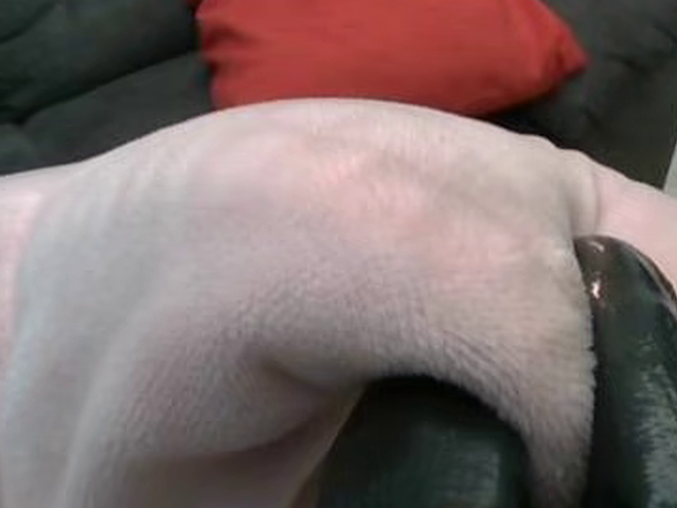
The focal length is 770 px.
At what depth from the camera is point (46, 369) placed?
0.086m

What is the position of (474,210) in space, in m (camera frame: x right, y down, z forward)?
(0.012, -0.004, 0.066)

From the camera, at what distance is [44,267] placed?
0.097 m

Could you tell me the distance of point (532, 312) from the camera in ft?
0.194

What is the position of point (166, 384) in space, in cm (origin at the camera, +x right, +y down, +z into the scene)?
(-1.5, 1.1, 6.9)

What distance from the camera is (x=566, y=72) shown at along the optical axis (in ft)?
2.662

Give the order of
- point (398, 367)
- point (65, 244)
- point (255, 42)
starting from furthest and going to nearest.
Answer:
point (255, 42), point (65, 244), point (398, 367)

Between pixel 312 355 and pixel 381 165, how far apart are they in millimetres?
18

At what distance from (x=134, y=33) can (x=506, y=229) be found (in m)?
1.065

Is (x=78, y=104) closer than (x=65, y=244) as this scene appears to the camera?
No

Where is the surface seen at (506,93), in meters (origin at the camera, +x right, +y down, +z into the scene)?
(0.177, -0.169, 0.799)

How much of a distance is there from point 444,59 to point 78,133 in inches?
17.58

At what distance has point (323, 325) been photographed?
2.43 inches

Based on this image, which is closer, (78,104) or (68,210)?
(68,210)

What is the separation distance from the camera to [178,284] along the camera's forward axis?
71 millimetres

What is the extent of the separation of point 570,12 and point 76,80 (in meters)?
0.628

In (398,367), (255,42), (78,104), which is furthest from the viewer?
(78,104)

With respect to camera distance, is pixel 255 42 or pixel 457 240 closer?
pixel 457 240

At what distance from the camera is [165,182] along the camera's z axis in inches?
3.15

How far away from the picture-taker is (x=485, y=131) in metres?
0.077

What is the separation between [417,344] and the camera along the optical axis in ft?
0.193
